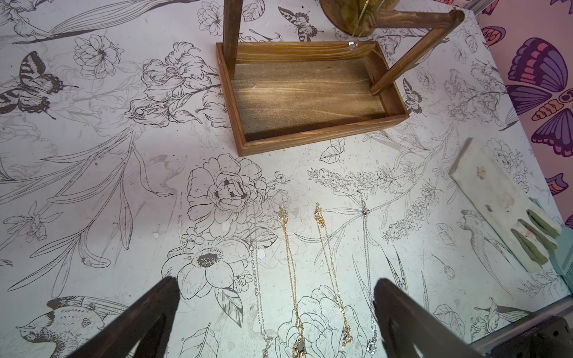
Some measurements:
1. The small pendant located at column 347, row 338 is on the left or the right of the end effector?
Looks like right.
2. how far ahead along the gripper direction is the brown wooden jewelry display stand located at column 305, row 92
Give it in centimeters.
30.6 centimeters forward.
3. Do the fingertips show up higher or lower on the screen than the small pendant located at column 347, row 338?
The fingertips are higher in the shot.
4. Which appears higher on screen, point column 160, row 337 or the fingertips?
In the picture, the fingertips appear higher than point column 160, row 337.
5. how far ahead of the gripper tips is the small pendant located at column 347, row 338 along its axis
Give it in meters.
Roughly 0.083 meters ahead of the tips.
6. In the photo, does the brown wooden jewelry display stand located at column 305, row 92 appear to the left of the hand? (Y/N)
N
